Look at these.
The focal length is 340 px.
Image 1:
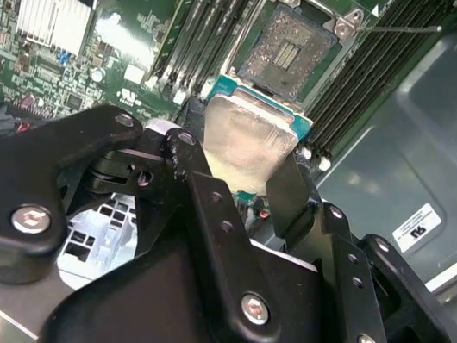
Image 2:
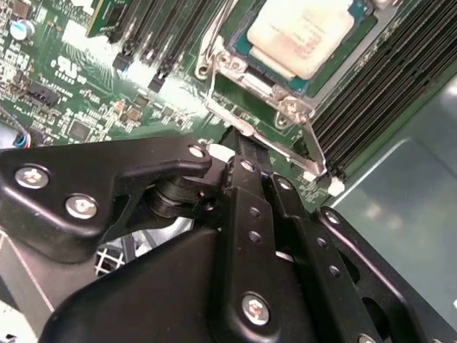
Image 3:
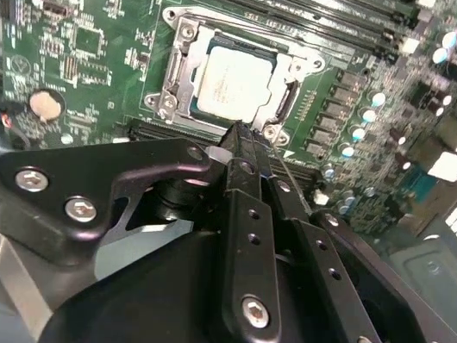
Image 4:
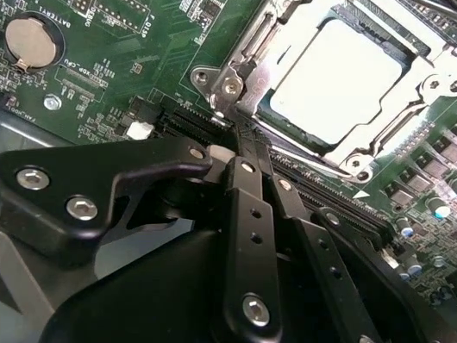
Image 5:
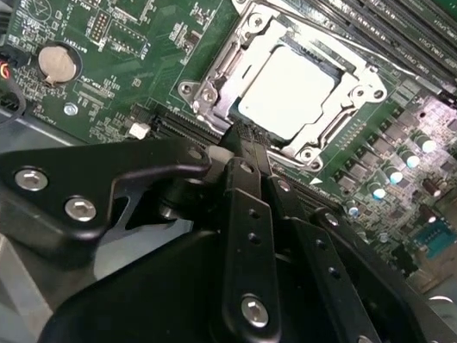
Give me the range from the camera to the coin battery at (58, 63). 17.7 centimeters.
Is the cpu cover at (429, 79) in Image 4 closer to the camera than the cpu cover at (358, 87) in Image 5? Yep.
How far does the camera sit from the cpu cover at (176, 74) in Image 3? 21.0 centimeters.
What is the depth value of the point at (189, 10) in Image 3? 19.3 centimeters.
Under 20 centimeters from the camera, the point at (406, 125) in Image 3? Nope.
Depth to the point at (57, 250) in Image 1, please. 6.0 centimeters.
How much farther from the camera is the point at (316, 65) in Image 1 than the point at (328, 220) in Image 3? 13.9 centimeters.
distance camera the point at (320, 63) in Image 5 18.2 centimeters.
